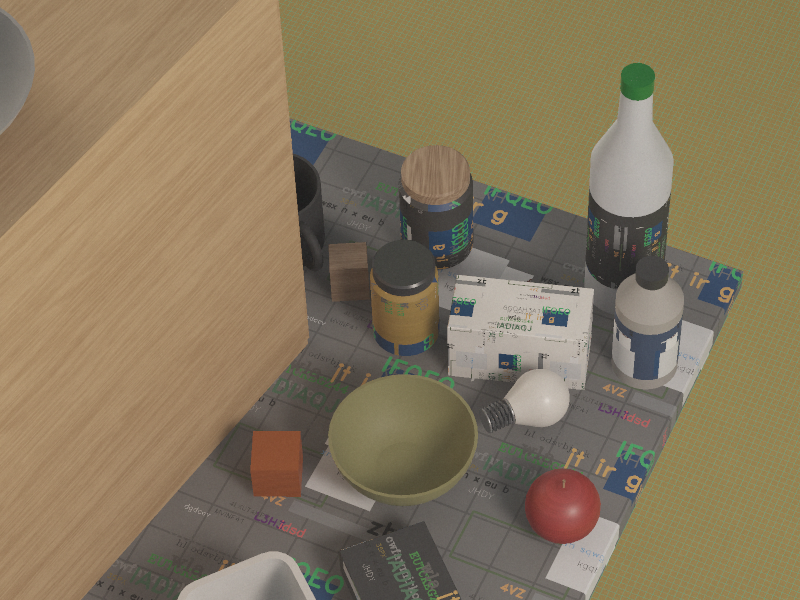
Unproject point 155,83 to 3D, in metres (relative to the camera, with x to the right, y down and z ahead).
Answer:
(-0.190, -0.168, 1.977)

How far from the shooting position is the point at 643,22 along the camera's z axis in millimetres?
3656

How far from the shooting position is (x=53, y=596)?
2236mm

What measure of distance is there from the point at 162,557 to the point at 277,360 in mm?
226

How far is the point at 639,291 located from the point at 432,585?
33.1 cm

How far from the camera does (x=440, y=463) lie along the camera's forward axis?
235.9cm

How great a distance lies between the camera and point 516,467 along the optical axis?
236.1 centimetres

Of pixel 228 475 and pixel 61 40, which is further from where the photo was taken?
pixel 228 475

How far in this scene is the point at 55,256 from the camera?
1.97m

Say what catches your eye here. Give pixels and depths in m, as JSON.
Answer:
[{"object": "jar", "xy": [437, 203], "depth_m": 2.422}, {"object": "block", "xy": [276, 463], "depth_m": 2.318}]

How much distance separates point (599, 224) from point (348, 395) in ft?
0.93

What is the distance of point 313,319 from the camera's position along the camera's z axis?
8.110ft

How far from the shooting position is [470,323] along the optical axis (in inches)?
93.20

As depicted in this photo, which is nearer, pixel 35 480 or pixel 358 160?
pixel 35 480

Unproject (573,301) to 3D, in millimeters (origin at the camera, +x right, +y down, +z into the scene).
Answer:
(162, 1, 2380)

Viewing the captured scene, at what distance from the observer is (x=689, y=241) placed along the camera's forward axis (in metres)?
3.41

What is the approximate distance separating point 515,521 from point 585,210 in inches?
46.29

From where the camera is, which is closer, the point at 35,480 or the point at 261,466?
the point at 35,480
